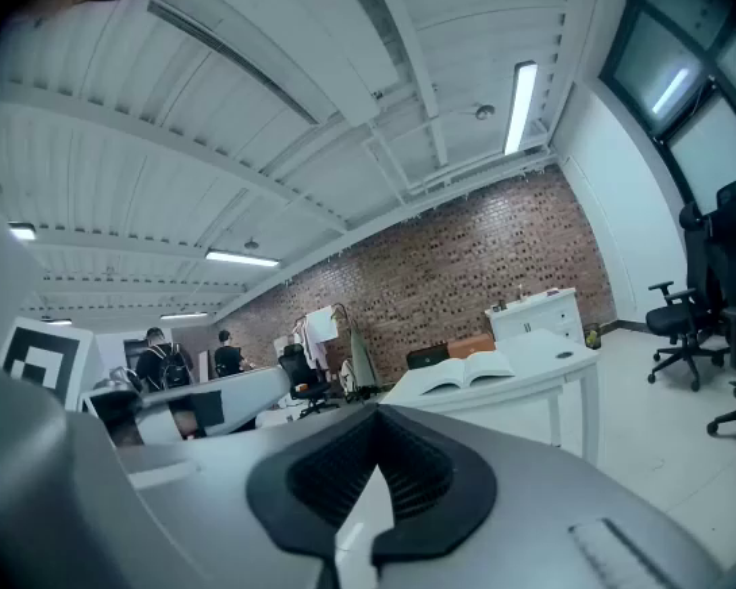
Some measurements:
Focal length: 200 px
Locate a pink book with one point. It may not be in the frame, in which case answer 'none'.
none

Quick one: depth of the spot at pixel [527, 328]? Tell me briefly.
Looks like 5.9 feet.

At which pixel can you see a book, and how far away, in feet? It may not be in the frame, in which case answer 'none'.
[473, 368], 2.1 feet

Which one is closer up, the spot at pixel [215, 174] or the spot at pixel [376, 251]? Answer in a sentence.
That's the spot at pixel [215, 174].

